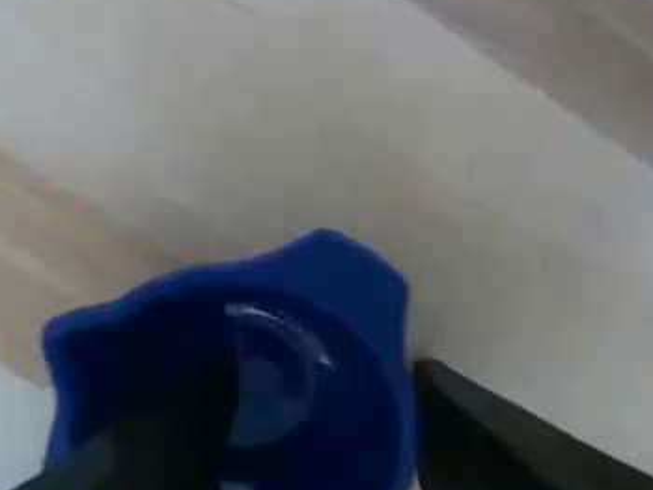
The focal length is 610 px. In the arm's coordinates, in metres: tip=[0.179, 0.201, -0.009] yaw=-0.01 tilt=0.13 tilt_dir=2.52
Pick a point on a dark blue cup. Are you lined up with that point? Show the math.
Dark blue cup: at (291, 408)
Going straight down, the gripper lands at: (319, 385)
Gap right in the picture: about -0.004 m
Gap up in the picture: about -0.004 m
Picture right, in the arm's axes = (cos(yaw), sin(yaw)) = (cos(-0.01), sin(-0.01)) = (1.000, -0.010)
Picture up, in the arm's axes = (-sin(yaw), cos(yaw)) = (0.010, 1.000)
Move = gap right * picture right + gap up * picture up = -0.004 * (1.000, -0.010) + (-0.004) * (0.010, 1.000) = (-0.004, -0.004) m
New position = tip + move = (0.179, 0.201) + (-0.004, -0.004) = (0.175, 0.197) m
Distance to move = sqrt((-0.004)^2 + (-0.004)^2) = 0.006 m
Lined up (within 0.02 m)? 0.006 < 0.02, so yes
